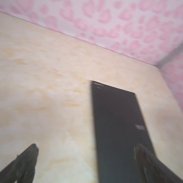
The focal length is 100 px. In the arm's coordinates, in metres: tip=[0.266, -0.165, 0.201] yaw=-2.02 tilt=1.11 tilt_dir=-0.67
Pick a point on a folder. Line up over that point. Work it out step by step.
Folder: at (117, 118)
Going straight down, the gripper lands at: (50, 160)
Gap right in the picture ≈ 0.210 m
Gap up in the picture ≈ 0.121 m
Picture right, in the arm's axes = (cos(yaw), sin(yaw)) = (cos(-2.02), sin(-2.02)) = (-0.434, -0.901)
Picture up, in the arm's axes = (-sin(yaw), cos(yaw)) = (0.901, -0.434)
Move = gap right × picture right + gap up × picture up = 0.210 × (-0.434, -0.901) + 0.121 × (0.901, -0.434) = (0.018, -0.242) m
New position = tip + move = (0.266, -0.165) + (0.018, -0.242) = (0.284, -0.407) m
Distance to move = √(0.018² + (-0.242)²) = 0.243 m
Lined up to begin with (within 0.02 m)? 0.243 ≥ 0.02, so no
